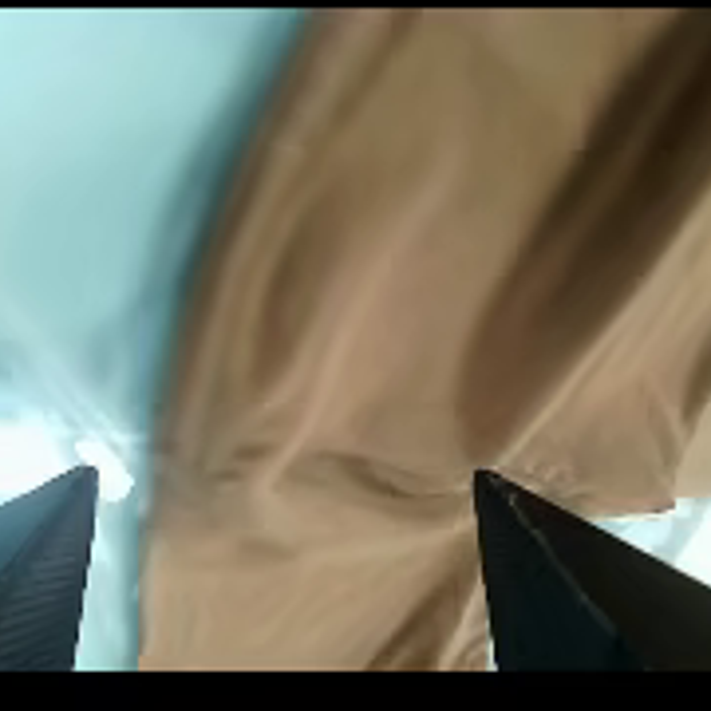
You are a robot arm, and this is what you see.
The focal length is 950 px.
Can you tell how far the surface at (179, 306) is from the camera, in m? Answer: 0.192 m
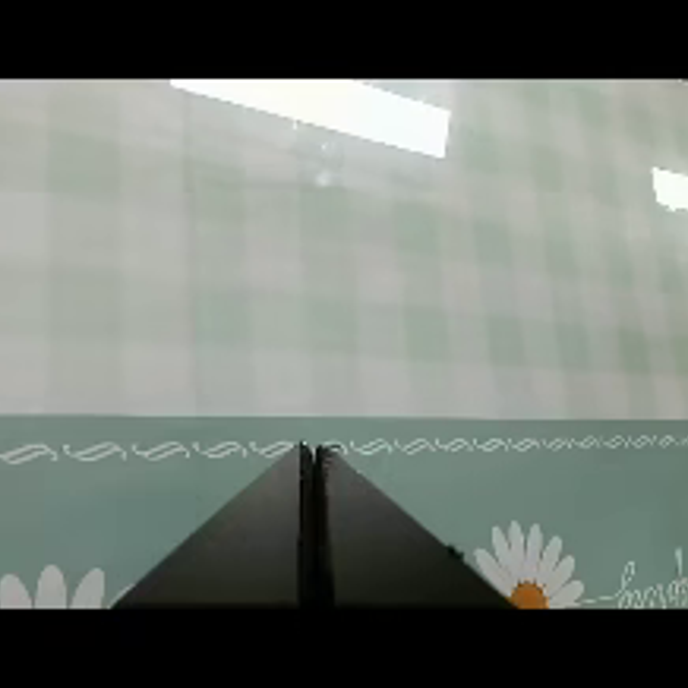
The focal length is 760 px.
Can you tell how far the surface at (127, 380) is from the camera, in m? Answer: 0.393 m
